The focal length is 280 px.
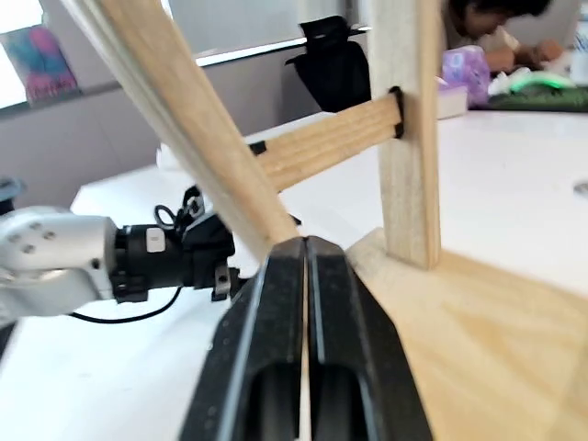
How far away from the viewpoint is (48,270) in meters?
0.200

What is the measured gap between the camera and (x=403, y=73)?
183 mm

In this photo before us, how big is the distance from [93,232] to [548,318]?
333 millimetres

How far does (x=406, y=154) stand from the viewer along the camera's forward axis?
20.9 centimetres

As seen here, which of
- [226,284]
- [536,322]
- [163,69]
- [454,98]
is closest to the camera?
[163,69]

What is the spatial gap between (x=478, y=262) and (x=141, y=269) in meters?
0.288

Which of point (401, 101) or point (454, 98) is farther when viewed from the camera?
point (454, 98)

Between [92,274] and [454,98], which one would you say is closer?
[92,274]

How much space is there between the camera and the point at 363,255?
0.923 ft

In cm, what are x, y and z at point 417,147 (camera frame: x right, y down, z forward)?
(8.6, -6.3, 20.0)

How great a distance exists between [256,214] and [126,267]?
15.8 cm

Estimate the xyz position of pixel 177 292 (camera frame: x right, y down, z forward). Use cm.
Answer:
(-12.6, 6.0, 29.3)

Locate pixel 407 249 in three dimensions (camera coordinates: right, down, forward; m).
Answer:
(0.099, 0.013, 0.251)

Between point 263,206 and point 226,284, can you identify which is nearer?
point 263,206

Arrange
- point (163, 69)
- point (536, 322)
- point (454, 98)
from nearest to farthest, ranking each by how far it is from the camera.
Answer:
point (163, 69) < point (536, 322) < point (454, 98)

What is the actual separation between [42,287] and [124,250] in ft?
0.186

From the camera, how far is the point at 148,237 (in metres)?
0.238

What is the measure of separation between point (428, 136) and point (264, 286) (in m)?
0.183

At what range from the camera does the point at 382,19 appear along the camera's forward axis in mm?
167

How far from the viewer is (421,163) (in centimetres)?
20.4

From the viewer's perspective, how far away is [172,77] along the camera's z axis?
11.2 cm

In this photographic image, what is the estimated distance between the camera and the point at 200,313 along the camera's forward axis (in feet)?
0.886

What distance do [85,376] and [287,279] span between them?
0.267m
